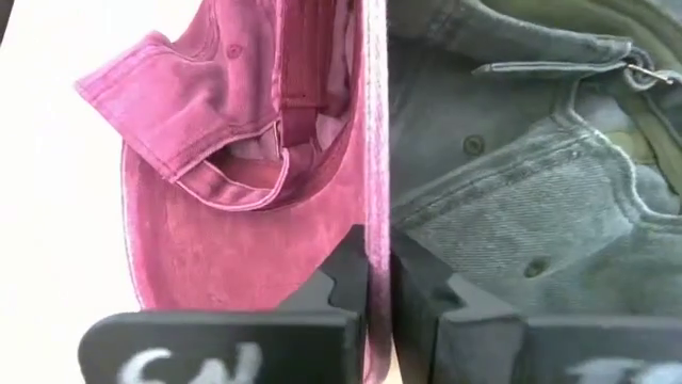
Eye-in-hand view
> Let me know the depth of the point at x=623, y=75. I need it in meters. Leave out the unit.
0.122
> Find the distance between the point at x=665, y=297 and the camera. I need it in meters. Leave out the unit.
0.111
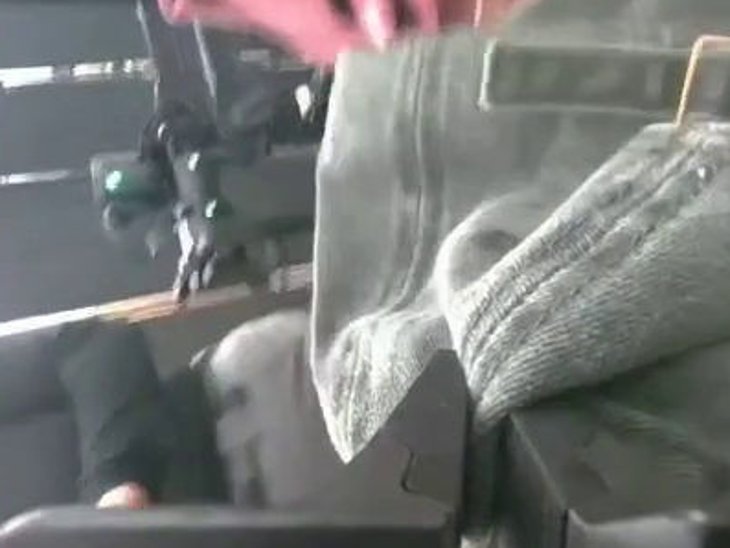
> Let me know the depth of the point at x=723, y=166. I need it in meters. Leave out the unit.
0.094
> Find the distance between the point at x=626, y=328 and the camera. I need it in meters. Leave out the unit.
0.086
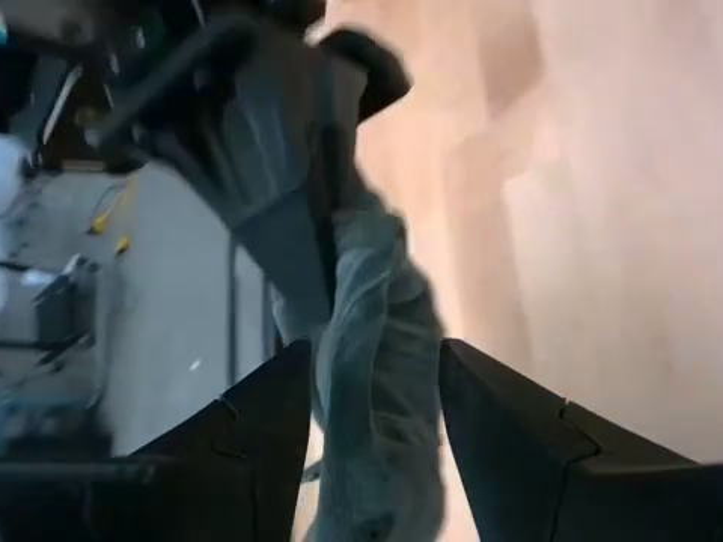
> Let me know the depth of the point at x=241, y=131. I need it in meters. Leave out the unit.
0.136
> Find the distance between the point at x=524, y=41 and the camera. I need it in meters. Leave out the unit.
0.389
